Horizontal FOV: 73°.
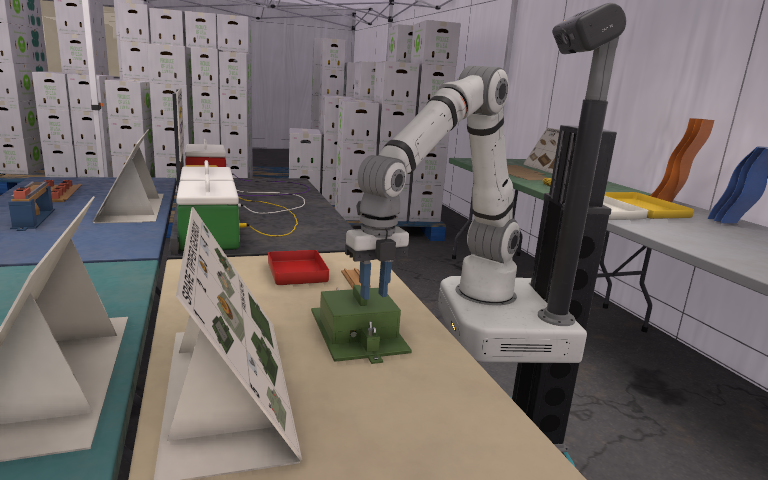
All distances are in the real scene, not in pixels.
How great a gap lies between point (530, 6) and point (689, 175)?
6.544ft

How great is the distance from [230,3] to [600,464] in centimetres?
807.5

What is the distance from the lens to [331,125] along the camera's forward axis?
4.466 m

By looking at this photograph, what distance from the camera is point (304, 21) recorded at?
830.3 centimetres

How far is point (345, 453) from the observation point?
0.757 meters

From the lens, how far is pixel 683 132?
2.779 metres

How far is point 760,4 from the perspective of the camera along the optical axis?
237.6cm

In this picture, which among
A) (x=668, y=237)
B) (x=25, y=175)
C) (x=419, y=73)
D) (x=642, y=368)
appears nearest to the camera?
(x=668, y=237)

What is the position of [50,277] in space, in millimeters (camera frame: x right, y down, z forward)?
(-612, 69, 957)

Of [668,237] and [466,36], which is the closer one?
[668,237]

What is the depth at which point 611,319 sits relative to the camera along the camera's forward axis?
3059 mm

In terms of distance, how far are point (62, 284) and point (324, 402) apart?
1.772 ft

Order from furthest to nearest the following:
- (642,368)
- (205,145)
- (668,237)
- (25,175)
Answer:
(25,175)
(642,368)
(205,145)
(668,237)

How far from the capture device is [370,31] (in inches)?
307.73

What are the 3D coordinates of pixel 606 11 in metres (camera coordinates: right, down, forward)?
(0.429, -0.441, 1.007)

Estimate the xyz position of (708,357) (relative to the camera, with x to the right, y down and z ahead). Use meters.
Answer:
(1.669, 0.604, 2.684)

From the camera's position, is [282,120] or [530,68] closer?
[530,68]

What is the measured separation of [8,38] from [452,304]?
5245mm

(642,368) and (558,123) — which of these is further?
(558,123)

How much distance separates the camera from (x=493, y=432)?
32.49 inches

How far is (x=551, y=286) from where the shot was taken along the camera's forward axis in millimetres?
1271

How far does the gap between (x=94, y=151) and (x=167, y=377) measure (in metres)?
4.799

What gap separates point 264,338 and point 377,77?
3.579m
